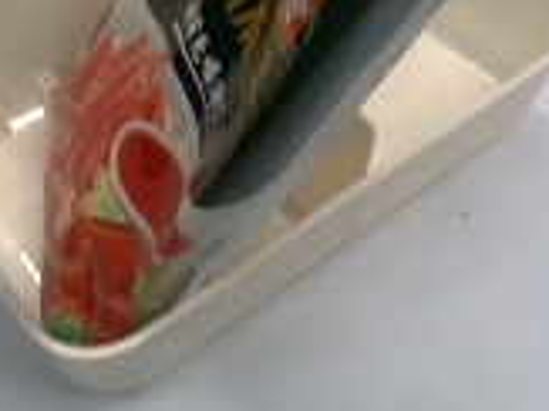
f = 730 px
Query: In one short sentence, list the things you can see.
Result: I can see a printed food packet, a cream open container and a pale surface beneath it.
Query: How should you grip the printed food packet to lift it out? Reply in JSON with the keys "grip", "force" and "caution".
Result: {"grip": "pinch the packet across its two flat faces", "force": "gentle", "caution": "avoid squeezing hard enough to burst or tear the packaging, and lift it clear of the rim"}
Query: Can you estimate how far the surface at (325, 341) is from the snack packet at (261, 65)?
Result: Roughly 128 mm.
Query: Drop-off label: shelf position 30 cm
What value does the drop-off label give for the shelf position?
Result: 30 cm
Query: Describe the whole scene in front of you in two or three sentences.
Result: A glossy printed packet leans inside a cream-coloured container with rounded corners. The packet shows red food pictures and a dark panel with light writing. The container rests on a plain, pale bluish-white surface.
